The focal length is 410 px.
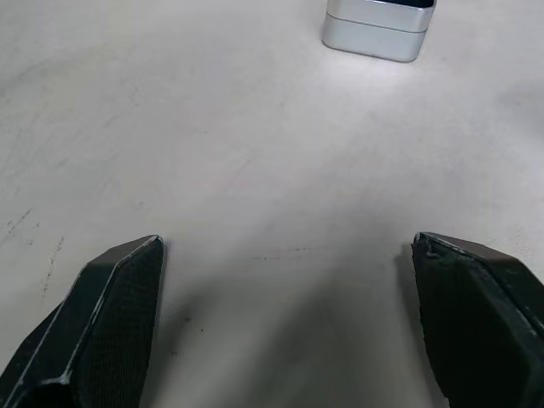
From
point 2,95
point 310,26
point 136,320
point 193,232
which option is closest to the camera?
point 136,320

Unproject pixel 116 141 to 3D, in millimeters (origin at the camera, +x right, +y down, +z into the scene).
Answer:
(-52, -21, 132)

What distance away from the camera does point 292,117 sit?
145 millimetres

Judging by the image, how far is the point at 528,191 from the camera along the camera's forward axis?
129mm

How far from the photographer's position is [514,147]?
143 mm

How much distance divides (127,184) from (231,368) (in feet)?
0.210

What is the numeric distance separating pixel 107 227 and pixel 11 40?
0.121 meters

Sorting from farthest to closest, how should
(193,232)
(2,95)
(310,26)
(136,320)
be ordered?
(310,26) > (2,95) > (193,232) > (136,320)

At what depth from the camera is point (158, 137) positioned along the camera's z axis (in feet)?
0.442

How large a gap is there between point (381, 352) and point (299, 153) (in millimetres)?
67

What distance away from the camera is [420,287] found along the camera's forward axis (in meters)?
0.099

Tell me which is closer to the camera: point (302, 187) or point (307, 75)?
point (302, 187)

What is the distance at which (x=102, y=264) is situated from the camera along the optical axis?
7.4cm

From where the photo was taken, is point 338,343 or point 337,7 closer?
point 338,343

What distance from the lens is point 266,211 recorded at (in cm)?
11.7

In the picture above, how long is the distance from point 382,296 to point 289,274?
0.024 m

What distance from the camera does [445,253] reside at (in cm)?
8.7

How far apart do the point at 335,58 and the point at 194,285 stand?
0.118 m

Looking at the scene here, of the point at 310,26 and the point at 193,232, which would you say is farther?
the point at 310,26

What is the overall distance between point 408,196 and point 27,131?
12.7 centimetres

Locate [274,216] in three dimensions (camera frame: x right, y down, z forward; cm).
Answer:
(0.0, 0.4, 11.6)

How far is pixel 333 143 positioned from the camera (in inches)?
5.42

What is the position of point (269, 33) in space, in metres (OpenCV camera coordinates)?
(-0.001, -0.077, 0.184)
